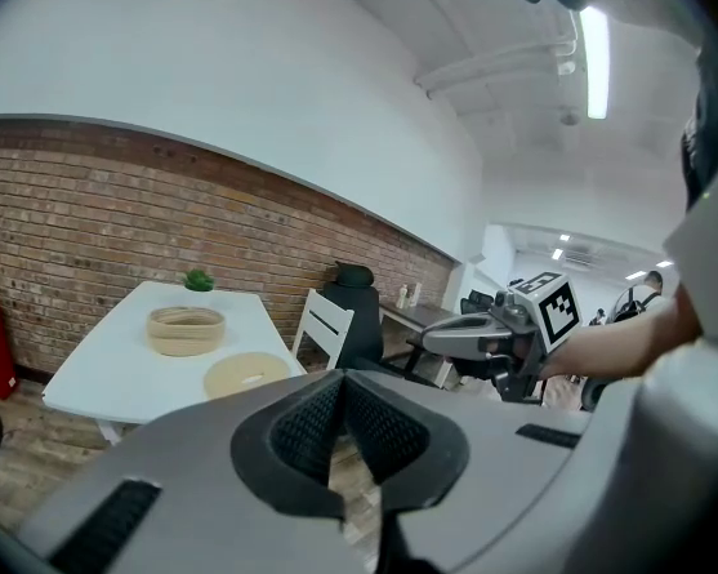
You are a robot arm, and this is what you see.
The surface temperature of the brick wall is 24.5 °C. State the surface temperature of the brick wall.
24.5 °C

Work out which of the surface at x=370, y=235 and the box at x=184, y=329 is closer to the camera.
box at x=184, y=329

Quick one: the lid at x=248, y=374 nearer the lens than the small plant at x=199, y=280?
Yep.

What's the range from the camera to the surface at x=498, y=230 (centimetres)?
351.9

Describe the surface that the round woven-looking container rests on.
a white table

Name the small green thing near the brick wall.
a plant

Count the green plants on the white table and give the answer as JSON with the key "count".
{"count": 1}

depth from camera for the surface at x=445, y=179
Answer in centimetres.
184.8

